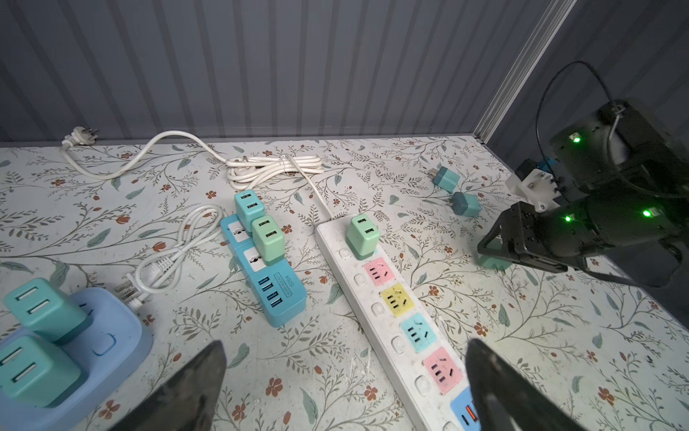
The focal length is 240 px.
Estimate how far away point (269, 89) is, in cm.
50.8
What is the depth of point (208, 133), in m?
0.528
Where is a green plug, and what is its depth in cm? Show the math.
Location: (362, 237)
Endpoints: (351, 219), (373, 253)
Size in the image = √((373 − 351)² + (253 − 219)²) = 40 px
True size ≈ 5.2 cm
Depth = focal length × true size / size in the image = 240 × 5.2 / 40 = 31.2 cm
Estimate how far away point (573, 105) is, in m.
0.577
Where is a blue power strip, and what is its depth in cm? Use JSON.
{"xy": [276, 284], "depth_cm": 29.4}
